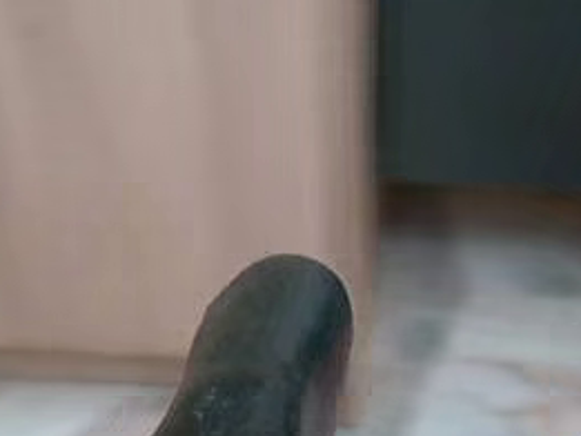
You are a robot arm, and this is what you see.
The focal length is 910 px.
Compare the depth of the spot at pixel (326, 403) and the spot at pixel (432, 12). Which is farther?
the spot at pixel (432, 12)
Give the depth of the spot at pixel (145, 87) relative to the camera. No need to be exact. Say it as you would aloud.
eighty-one centimetres
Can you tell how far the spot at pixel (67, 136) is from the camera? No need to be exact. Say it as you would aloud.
eighty-five centimetres
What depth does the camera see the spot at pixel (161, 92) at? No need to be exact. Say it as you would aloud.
eighty-one centimetres
